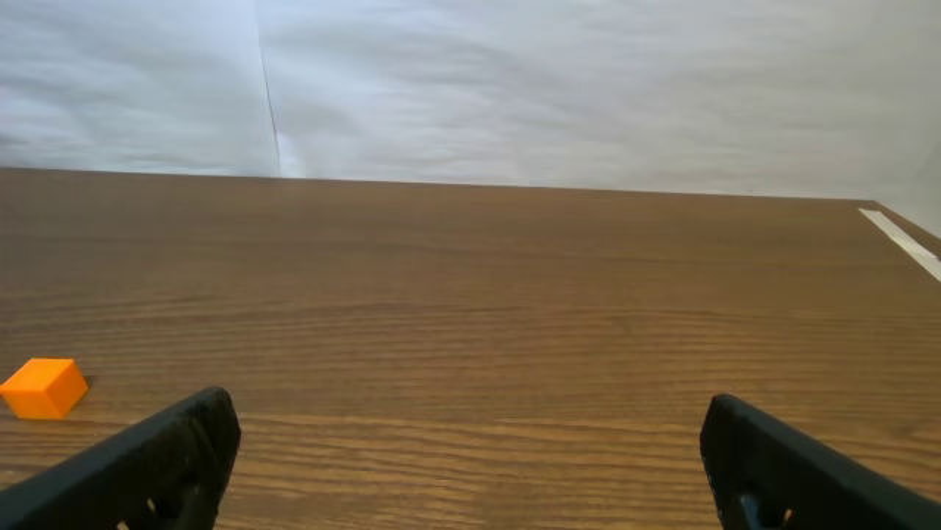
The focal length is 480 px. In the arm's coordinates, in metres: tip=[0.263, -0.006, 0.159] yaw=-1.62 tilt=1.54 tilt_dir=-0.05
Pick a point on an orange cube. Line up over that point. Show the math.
Orange cube: at (44, 389)
Where the gripper would land: below the picture
Offset right in the picture: about -0.253 m
Offset up in the picture: about 0.135 m
Picture right, in the arm's axes = (cos(yaw), sin(yaw)) = (cos(-1.62), sin(-1.62)) = (-0.049, -0.999)
Picture up, in the arm's axes = (-sin(yaw), cos(yaw)) = (0.999, -0.049)
Move = offset right * picture right + offset up * picture up = -0.253 * (-0.049, -0.999) + 0.135 * (0.999, -0.049) = (0.147, 0.246) m
Target = tip + move = (0.263, -0.006) + (0.147, 0.246) = (0.410, 0.240) m
Length of the move = sqrt(0.147^2 + 0.246^2) = 0.287 m
Lined up before the move (within 0.02 m)? 0.287 >= 0.02, so no
